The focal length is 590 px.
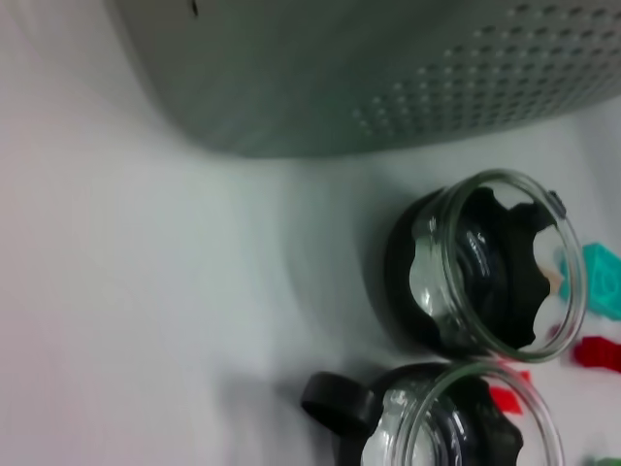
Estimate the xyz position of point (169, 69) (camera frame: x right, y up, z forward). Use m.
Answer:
(-0.043, 0.053, 0.188)

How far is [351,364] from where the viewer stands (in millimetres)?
227

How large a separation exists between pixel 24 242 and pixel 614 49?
0.625ft

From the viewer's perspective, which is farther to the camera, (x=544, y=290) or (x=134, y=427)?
(x=544, y=290)

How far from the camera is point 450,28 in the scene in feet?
0.445

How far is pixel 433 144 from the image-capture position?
0.874ft

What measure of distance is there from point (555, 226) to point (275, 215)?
0.119m

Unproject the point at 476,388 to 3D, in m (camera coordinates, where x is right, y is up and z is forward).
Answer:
(0.063, -0.055, 0.216)

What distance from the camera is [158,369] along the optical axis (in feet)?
0.625

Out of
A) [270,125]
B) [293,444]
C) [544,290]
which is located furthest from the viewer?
[544,290]

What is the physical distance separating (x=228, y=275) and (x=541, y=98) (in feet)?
0.443

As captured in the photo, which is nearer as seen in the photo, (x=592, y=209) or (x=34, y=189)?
(x=34, y=189)

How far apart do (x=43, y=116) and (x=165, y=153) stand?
1.57 inches

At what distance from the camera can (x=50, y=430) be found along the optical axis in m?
0.172

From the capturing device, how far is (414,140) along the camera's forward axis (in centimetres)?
24.1

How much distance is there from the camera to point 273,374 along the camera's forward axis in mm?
210

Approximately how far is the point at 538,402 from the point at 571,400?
3.48 inches

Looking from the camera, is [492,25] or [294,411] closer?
[492,25]

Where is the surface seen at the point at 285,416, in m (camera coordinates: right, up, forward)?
(-0.006, -0.064, 0.209)

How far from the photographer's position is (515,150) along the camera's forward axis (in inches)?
12.04

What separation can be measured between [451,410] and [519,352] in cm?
3.2

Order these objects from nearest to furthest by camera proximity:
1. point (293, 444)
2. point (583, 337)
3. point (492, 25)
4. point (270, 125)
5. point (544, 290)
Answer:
1. point (492, 25)
2. point (270, 125)
3. point (293, 444)
4. point (544, 290)
5. point (583, 337)

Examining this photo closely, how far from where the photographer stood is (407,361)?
0.241 m
